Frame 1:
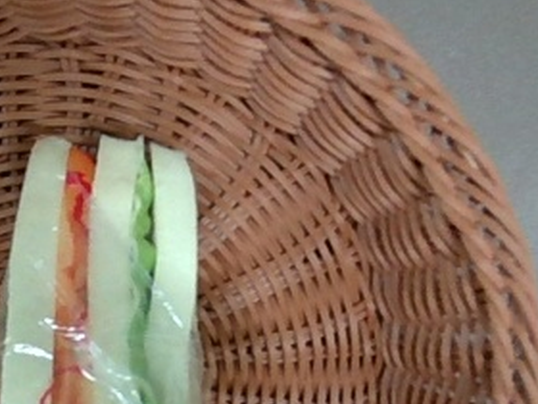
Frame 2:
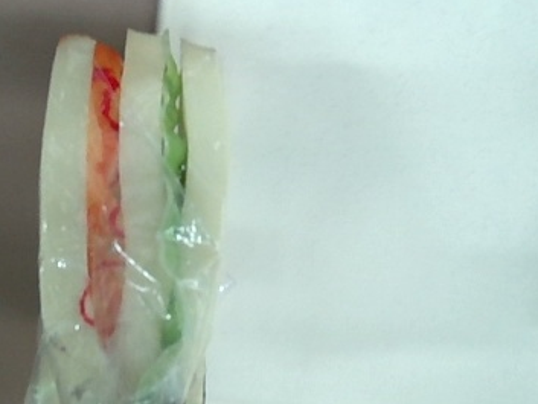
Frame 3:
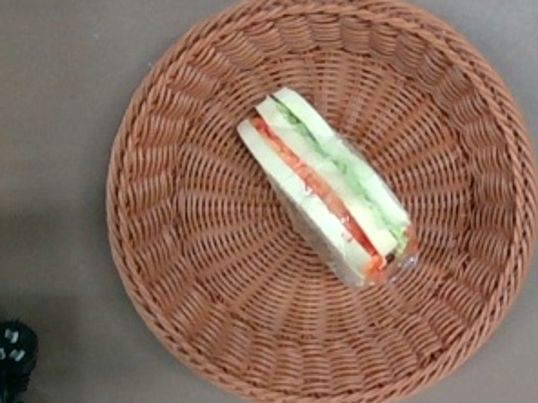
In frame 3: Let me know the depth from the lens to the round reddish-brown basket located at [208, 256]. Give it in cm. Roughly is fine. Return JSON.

{"result_cm": 53}

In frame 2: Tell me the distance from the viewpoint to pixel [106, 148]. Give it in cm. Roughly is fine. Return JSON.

{"result_cm": 15}

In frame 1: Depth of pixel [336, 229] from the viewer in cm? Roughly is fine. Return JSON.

{"result_cm": 25}

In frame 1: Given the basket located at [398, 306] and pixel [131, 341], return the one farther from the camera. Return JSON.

{"result": "basket located at [398, 306]"}

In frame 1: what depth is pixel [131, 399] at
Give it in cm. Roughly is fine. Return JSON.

{"result_cm": 18}

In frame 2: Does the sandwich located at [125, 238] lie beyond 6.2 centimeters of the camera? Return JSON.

{"result": true}

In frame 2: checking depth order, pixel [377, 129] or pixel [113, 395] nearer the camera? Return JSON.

{"result": "pixel [113, 395]"}

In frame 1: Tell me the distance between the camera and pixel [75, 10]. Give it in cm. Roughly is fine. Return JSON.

{"result_cm": 22}

